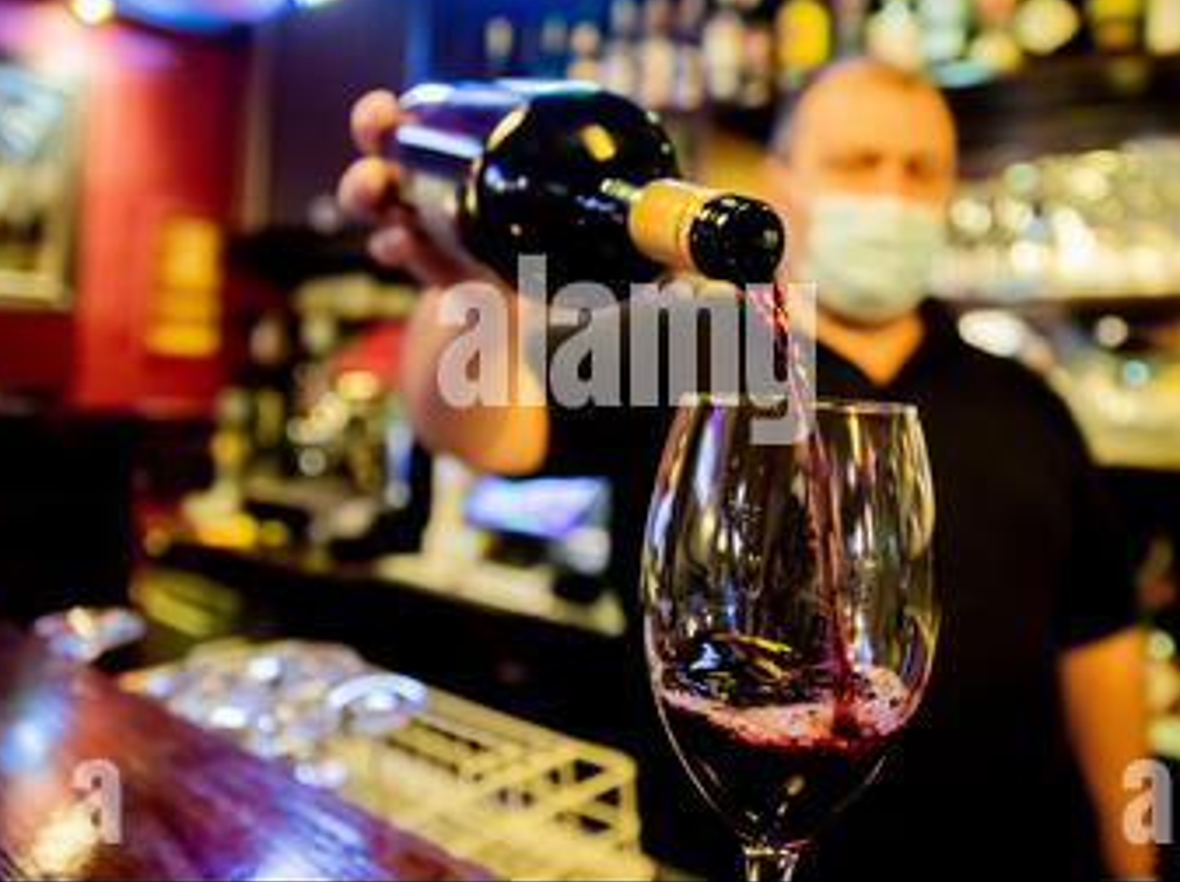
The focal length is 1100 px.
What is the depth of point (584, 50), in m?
2.980
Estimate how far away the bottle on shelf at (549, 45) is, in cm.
316.6
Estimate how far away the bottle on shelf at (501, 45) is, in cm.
330.5
